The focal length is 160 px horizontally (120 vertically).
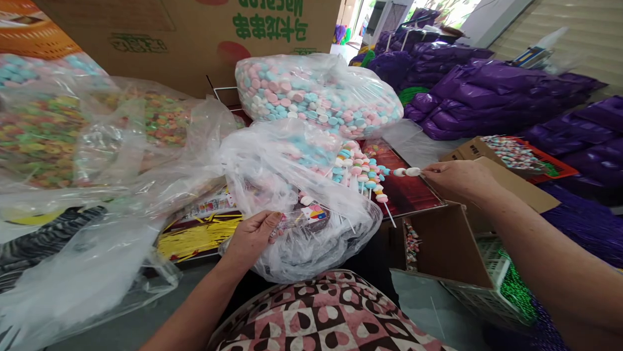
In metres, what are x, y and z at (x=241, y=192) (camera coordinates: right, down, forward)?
(-0.146, 0.045, 0.325)

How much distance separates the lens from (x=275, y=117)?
0.411 m

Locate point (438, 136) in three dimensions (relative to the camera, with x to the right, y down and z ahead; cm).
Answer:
(131.3, -53.4, 158.9)

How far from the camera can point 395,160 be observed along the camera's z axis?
19.67 inches

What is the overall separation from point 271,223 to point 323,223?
0.130 meters

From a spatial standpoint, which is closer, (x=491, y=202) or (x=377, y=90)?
(x=491, y=202)

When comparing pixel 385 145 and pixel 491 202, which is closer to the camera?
pixel 491 202

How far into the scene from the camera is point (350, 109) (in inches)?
16.23

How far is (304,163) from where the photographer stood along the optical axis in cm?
36.7

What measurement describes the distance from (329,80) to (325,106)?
0.135 meters

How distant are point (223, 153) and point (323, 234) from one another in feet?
0.958

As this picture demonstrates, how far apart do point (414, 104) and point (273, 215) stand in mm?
2196

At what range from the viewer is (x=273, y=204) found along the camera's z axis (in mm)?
300

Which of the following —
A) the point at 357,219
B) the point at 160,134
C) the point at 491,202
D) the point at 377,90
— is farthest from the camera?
the point at 377,90

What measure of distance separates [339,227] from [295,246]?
3.96 inches

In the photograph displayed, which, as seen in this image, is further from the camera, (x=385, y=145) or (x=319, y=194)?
(x=385, y=145)

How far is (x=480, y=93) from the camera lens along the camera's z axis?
1.231m

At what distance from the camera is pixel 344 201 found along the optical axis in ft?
1.167

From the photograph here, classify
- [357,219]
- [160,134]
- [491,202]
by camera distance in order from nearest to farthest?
[491,202]
[357,219]
[160,134]

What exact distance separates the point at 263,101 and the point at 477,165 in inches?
19.26

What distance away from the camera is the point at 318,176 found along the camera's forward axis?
0.319 m

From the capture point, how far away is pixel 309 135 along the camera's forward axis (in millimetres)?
285

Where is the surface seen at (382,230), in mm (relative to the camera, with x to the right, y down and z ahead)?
(322, 326, 701)
